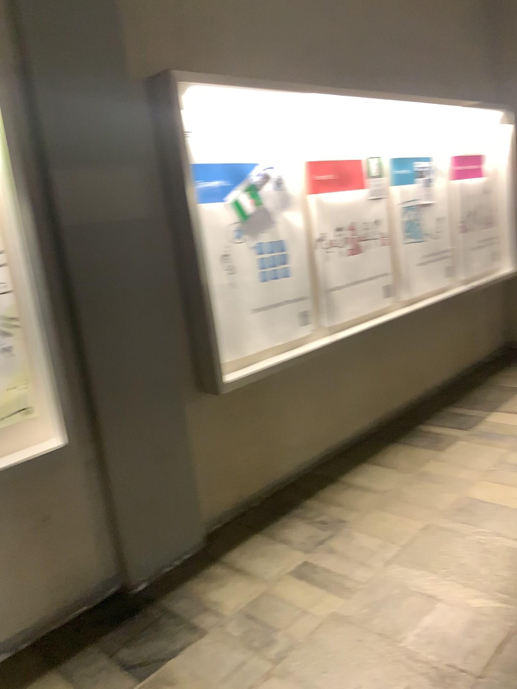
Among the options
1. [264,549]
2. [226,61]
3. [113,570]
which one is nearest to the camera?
[113,570]

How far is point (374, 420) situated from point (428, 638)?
1.94m

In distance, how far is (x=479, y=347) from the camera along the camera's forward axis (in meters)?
4.66

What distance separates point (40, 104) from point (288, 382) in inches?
75.4

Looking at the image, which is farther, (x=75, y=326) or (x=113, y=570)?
(x=113, y=570)

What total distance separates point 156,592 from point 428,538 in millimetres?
1250

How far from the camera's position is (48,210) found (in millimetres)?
2230

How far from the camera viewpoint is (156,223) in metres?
2.47

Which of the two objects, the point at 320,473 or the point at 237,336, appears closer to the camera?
the point at 237,336

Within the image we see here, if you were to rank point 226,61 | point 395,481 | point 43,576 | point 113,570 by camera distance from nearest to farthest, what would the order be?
point 43,576
point 113,570
point 226,61
point 395,481

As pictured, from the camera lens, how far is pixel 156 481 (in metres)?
2.64

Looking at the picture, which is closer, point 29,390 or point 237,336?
point 29,390

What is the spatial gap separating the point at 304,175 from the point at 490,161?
2000 mm

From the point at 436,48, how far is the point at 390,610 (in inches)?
146

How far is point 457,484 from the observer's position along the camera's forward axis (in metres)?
3.09

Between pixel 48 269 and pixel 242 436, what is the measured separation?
1368 millimetres

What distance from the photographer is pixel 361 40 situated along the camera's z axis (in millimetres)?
3844

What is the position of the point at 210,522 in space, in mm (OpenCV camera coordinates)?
(-240, 941, 2924)

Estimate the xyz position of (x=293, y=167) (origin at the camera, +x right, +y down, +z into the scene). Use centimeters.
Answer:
(20, -95, 320)

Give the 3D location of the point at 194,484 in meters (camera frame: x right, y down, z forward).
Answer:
(-0.30, 0.71, 2.76)

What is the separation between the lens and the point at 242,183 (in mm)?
2748

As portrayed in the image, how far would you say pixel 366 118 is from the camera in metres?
3.50

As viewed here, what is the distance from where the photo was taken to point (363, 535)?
108 inches
